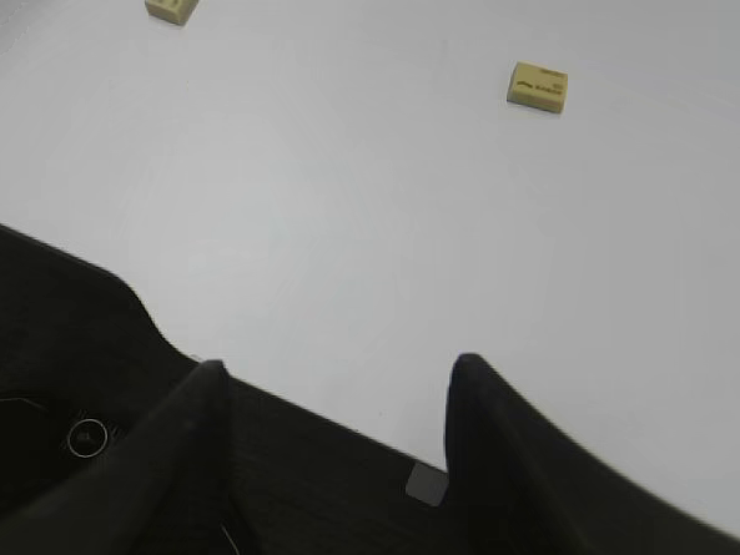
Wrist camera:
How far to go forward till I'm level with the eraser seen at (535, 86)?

The eraser seen at (535, 86) lies ahead of the gripper tips, along the gripper axis, by 27.3 centimeters.

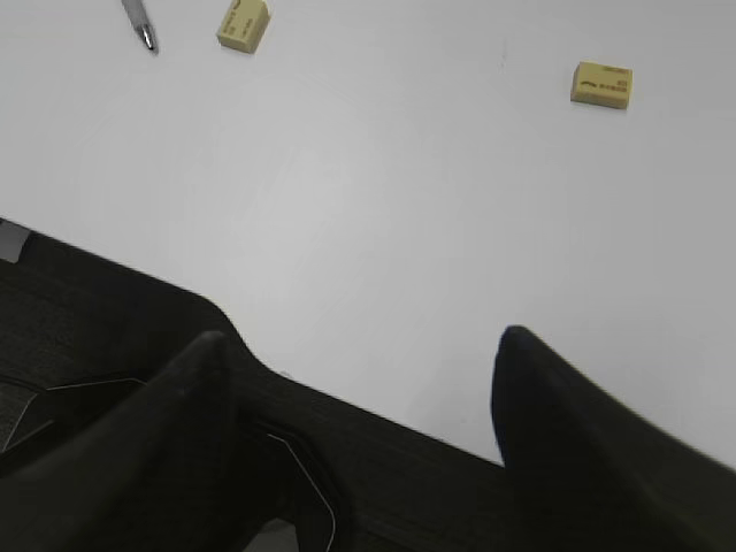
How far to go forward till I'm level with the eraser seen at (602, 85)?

The eraser seen at (602, 85) lies ahead of the gripper tips, along the gripper axis, by 24.5 centimeters.

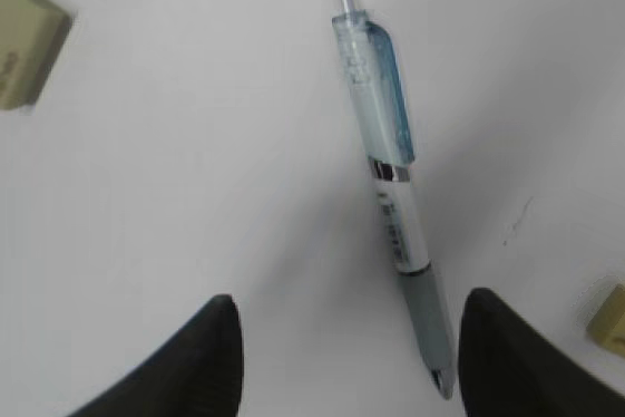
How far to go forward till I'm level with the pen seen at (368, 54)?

The pen seen at (368, 54) lies ahead of the gripper tips, along the gripper axis, by 6.3 centimeters.

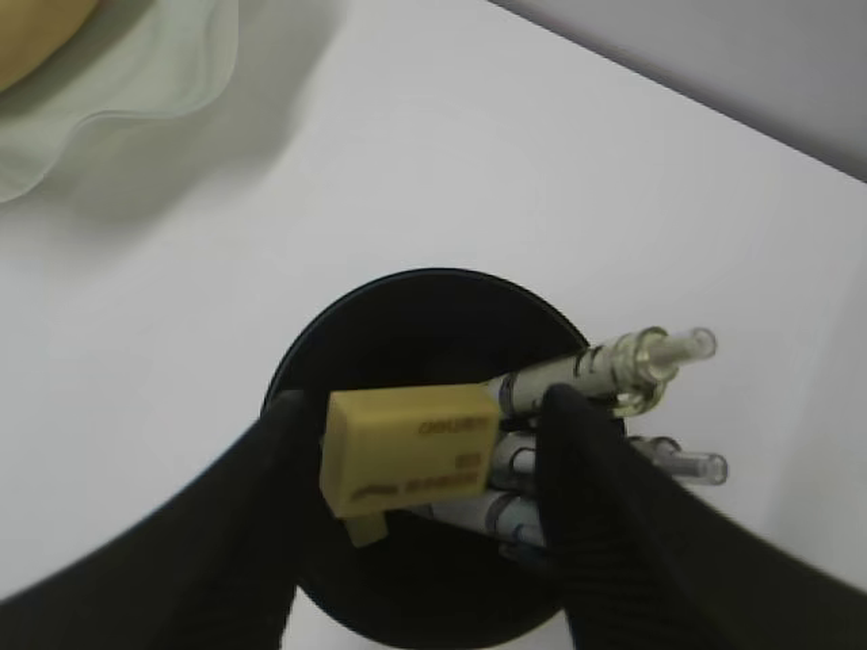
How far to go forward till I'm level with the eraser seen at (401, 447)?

The eraser seen at (401, 447) lies ahead of the gripper tips, along the gripper axis, by 1.0 centimeters.

